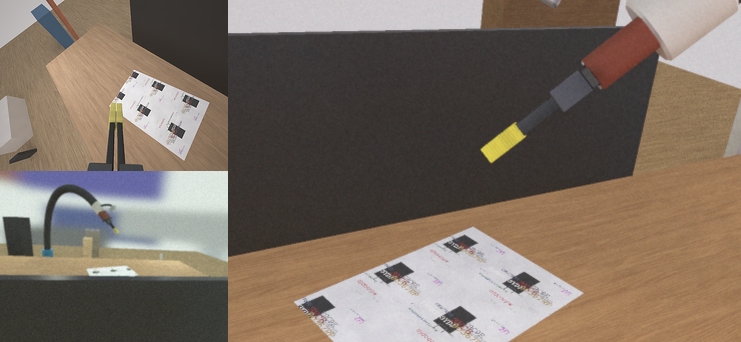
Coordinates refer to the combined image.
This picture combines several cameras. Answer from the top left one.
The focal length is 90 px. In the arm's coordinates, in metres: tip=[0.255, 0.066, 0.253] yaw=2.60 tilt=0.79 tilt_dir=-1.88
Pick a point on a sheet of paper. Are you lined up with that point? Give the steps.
Sheet of paper: pixel (162, 111)
Where the gripper would land, going straight down: (129, 117)
Offset right in the image: about 0.121 m
Offset up in the image: about 0.019 m
Image right, in the arm's axes = (cos(yaw), sin(yaw)) = (cos(2.60), sin(2.60)) = (-0.857, 0.516)
Image up, in the arm's axes = (-sin(yaw), cos(yaw)) = (-0.516, -0.857)
Move = offset right * image right + offset up * image up = 0.121 * (-0.857, 0.516) + 0.019 * (-0.516, -0.857) = (-0.114, 0.046) m
Goal = tip + move = (0.255, 0.066) + (-0.114, 0.046) = (0.141, 0.112) m
Length of the move = sqrt((-0.114)^2 + 0.046^2) = 0.123 m
Lined up (within 0.02 m)? 0.123 >= 0.02, so no
